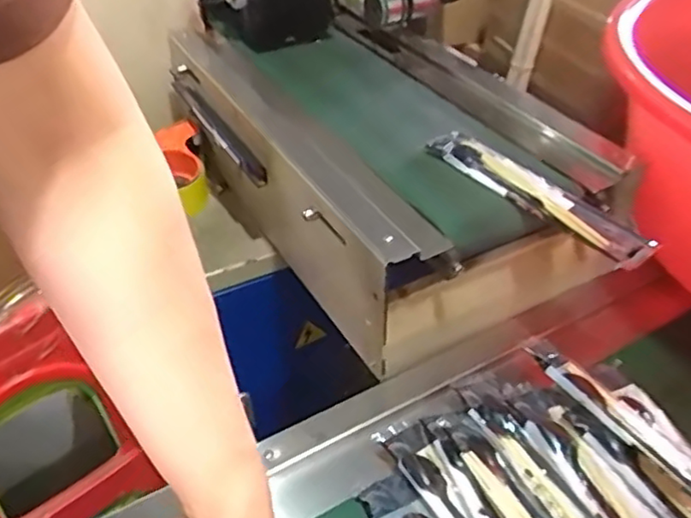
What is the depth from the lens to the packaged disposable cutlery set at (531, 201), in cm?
59.5
